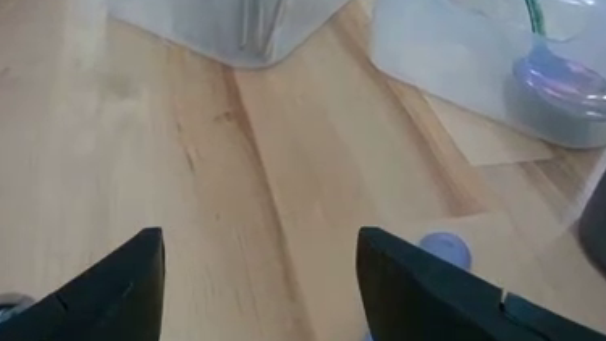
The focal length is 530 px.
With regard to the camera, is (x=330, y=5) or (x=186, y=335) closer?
(x=186, y=335)

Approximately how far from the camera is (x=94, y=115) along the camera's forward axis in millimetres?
240

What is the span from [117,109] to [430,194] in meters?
0.15

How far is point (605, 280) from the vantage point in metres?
0.21

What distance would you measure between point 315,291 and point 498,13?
0.14 m

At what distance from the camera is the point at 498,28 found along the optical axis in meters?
0.24

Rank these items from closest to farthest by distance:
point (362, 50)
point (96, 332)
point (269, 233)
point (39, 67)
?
point (96, 332) → point (269, 233) → point (39, 67) → point (362, 50)

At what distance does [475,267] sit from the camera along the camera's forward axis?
20.9cm

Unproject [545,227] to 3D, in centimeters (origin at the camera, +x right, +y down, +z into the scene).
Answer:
(9.6, 2.3, 22.9)

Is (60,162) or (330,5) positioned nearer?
(60,162)

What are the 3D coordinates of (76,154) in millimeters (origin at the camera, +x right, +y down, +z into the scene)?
(-101, -7, 221)

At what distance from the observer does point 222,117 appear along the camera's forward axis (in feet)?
0.82

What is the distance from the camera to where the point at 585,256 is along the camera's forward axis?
8.70 inches

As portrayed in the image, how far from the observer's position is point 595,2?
0.21 meters

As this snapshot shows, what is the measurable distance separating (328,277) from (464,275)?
0.368 feet

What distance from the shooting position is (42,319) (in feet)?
0.20

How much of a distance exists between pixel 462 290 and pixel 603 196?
15.9 cm

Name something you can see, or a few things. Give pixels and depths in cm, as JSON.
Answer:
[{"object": "iridescent spoon", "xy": [547, 73], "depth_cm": 24.6}]
